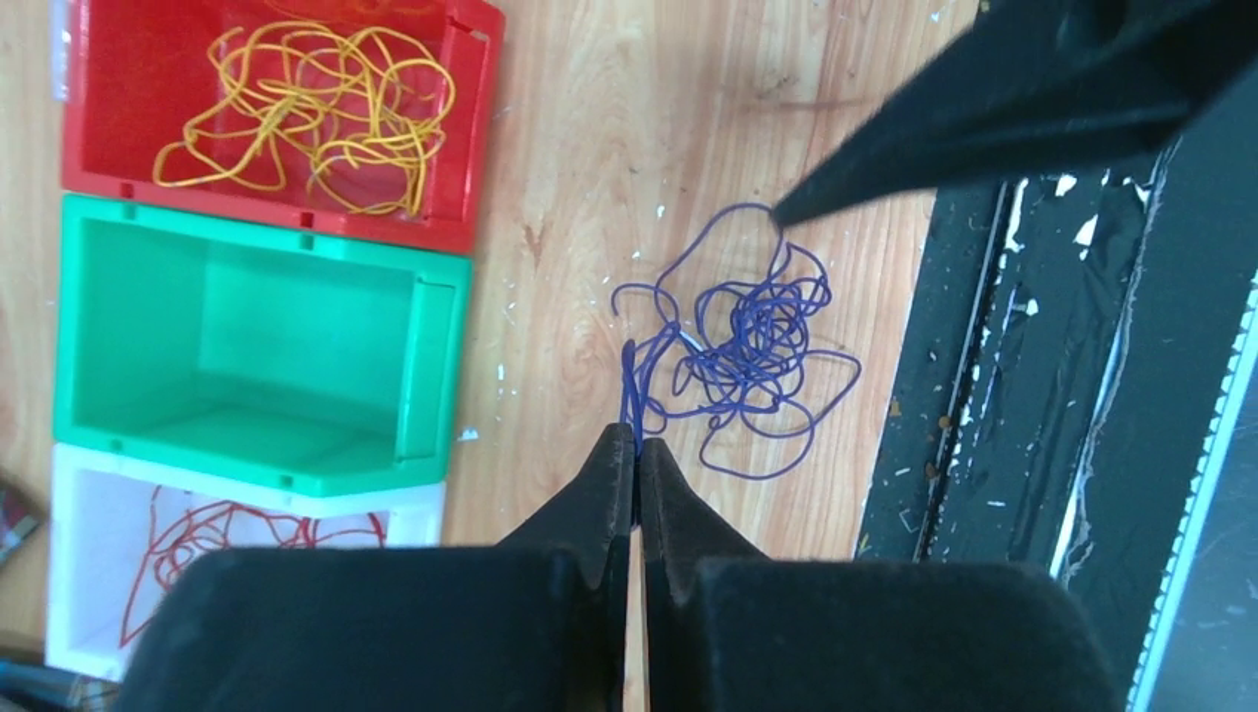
Prompt: Which direction in the image, down or up, should the green plastic bin located at <260, 349> be moved toward the red plastic bin located at <141, 73>?
Response: up

Prompt: In this gripper camera view, is the green plastic bin located at <260, 349> narrow enough to fit between fingers that open to 0.2m?
Response: yes

Prompt: Which way must the red plastic bin located at <141, 73> move to be centred horizontally in the photo, right or left?
Response: right

Prompt: which way must the green plastic bin located at <260, 349> travel sideways to end up centred in the photo?
Response: right

